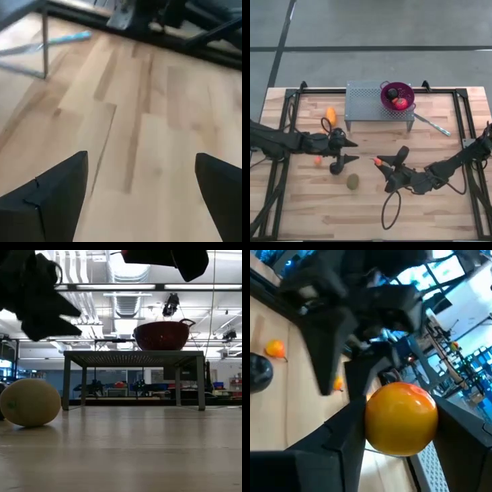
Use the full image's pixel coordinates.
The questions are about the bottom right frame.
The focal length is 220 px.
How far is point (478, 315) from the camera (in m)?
4.420
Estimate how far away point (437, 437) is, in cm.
9.1
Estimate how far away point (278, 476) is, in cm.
3.5
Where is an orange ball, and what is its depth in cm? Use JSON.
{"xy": [401, 417], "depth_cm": 8.5}
